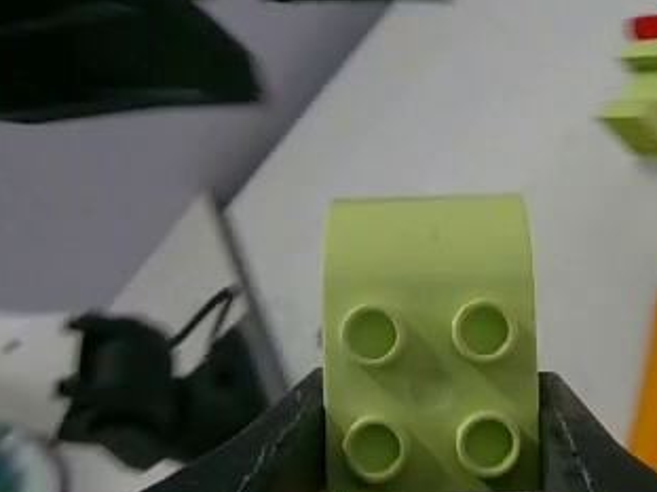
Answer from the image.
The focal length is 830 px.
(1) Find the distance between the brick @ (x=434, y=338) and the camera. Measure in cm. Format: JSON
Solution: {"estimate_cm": 12.2}
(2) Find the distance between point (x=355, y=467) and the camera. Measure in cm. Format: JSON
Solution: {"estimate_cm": 11.9}
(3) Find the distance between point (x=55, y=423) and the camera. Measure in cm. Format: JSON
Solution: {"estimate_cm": 54.8}
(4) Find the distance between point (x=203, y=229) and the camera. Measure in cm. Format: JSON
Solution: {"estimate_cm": 83.1}
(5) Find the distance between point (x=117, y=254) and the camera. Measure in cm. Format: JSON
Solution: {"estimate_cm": 88.2}
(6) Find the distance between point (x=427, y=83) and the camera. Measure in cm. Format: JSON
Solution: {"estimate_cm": 66.5}
